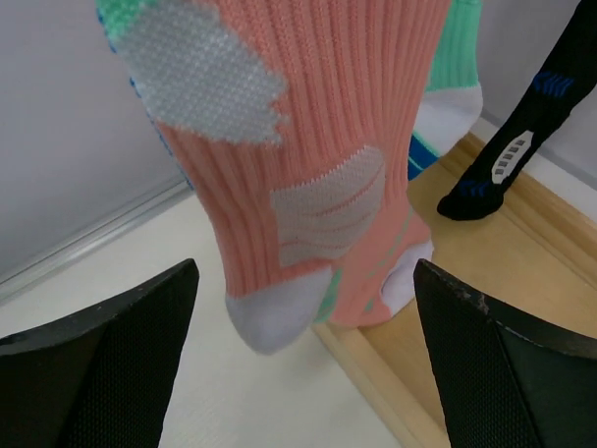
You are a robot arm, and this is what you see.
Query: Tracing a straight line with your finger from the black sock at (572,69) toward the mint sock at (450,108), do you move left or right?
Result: left
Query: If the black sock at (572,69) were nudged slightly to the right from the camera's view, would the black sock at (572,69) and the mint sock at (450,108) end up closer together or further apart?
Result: further apart
